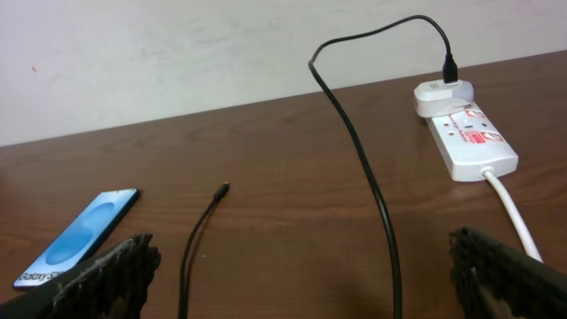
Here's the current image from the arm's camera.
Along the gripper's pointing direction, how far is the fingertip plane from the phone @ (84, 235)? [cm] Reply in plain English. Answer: The phone @ (84, 235) lies ahead of the gripper tips, along the gripper axis, by 22.8 centimeters.
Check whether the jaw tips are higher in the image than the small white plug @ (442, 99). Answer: No.
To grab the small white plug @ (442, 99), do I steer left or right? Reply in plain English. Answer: Aligning the TCP with the small white plug @ (442, 99) requires a shift to the right.
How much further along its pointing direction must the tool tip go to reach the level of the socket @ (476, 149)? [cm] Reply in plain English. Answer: In the gripper's forward direction, the gap from the tips to the socket @ (476, 149) measures 22.2 centimeters.
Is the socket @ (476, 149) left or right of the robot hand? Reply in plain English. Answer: With respect to the fingers, the socket @ (476, 149) is located on the right.
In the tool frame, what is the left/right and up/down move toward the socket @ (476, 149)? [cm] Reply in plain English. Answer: Aligning the claw with the socket @ (476, 149) in the end effector's frame takes 19.1 centimeters right and 6.2 centimeters down.
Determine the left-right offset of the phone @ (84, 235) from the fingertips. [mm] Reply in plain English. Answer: The lateral move that lines the hand up with the phone @ (84, 235) is 270 millimeters left.
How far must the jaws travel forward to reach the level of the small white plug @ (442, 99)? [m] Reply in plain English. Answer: The along-axis distance from the fingertips to the small white plug @ (442, 99) works out to 0.301 meters.
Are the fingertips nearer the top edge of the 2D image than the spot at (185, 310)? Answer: Yes.
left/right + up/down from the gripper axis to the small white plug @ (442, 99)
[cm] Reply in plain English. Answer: In the gripper's frame, pointing the fingers straight at the small white plug @ (442, 99) calls for a shift of 18.3 centimeters right and 2.9 centimeters down.
